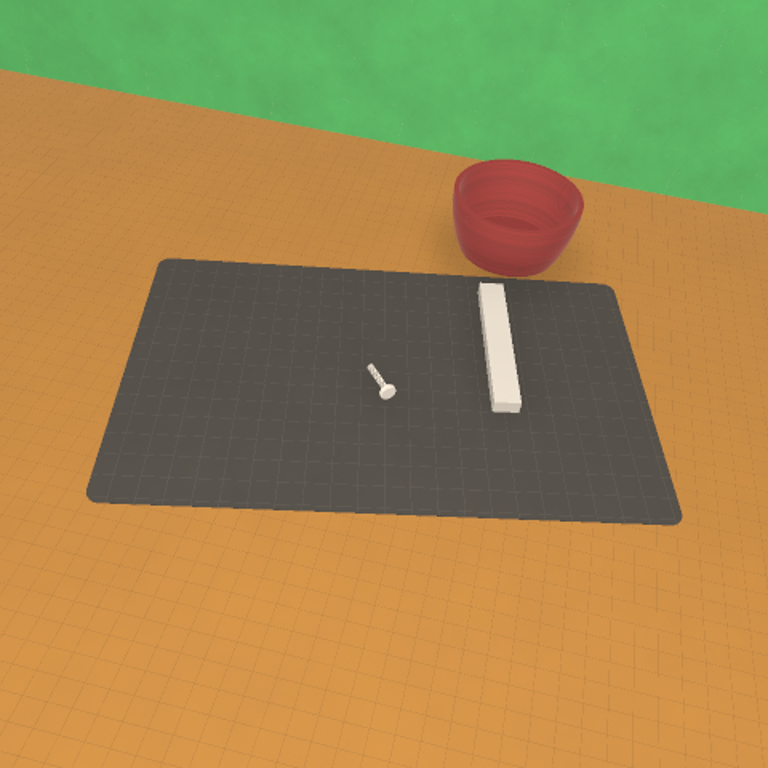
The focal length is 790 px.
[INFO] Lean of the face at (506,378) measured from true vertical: 90 degrees
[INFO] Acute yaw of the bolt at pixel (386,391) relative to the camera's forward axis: 32 degrees
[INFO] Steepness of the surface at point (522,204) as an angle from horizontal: 73 degrees
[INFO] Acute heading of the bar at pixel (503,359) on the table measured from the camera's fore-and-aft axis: 4 degrees
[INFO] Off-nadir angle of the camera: 43 degrees
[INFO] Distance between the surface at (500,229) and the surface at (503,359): 11.6 cm
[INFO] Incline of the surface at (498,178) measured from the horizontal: 83 degrees
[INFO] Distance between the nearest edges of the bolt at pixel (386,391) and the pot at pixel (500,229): 15.6 cm
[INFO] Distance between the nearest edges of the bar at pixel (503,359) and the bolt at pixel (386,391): 7.2 cm
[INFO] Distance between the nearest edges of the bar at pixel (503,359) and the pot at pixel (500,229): 1.9 cm
